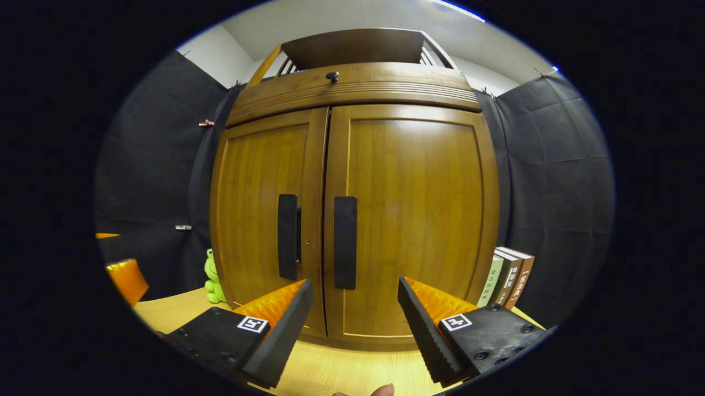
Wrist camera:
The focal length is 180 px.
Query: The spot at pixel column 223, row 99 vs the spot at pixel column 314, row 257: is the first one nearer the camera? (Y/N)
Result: N.
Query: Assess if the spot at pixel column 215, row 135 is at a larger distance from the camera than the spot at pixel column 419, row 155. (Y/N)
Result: Y.
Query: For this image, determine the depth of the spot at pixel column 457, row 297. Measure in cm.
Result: 22.4 cm.
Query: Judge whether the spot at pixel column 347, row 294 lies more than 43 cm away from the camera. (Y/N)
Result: N.
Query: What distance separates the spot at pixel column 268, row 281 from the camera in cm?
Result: 28.2 cm.
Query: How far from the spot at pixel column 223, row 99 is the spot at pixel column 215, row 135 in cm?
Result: 33.6 cm.
